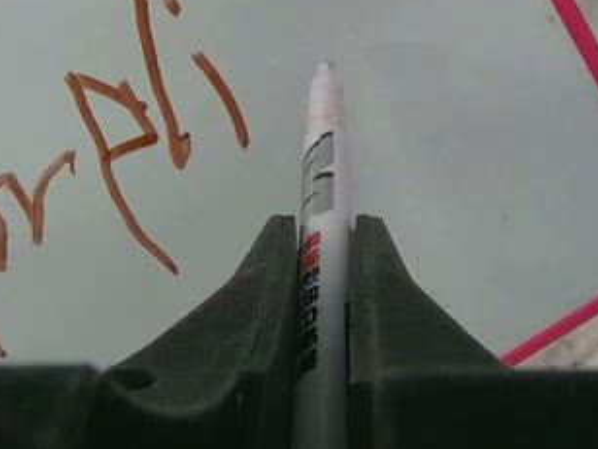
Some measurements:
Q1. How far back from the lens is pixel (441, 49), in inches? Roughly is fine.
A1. Around 8 inches

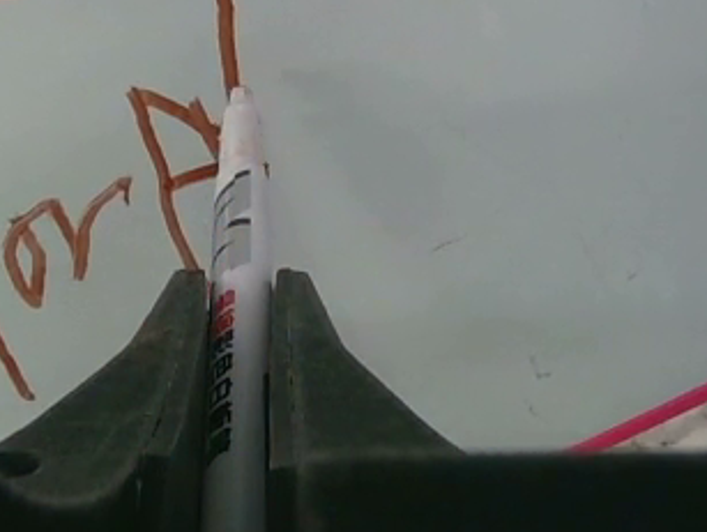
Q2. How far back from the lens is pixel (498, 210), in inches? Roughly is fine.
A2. Around 9 inches

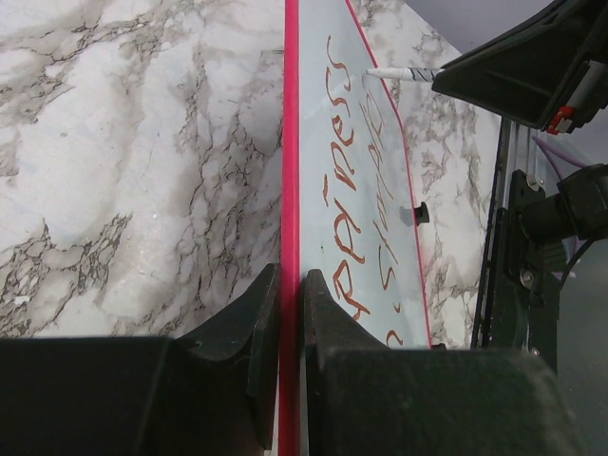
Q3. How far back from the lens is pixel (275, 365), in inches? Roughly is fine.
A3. Around 5 inches

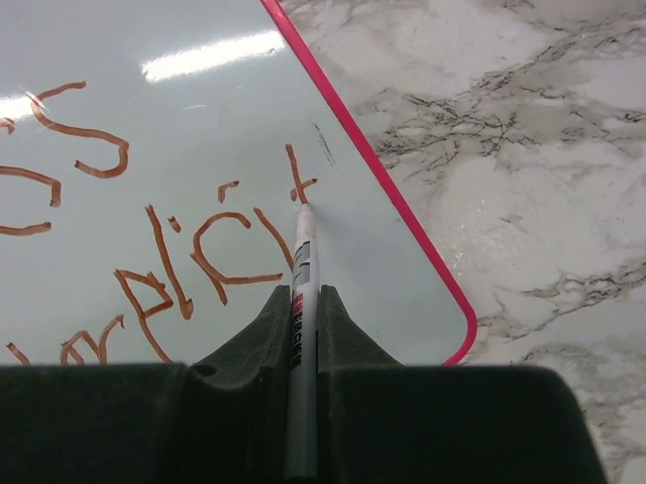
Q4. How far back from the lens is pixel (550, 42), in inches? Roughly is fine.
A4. Around 11 inches

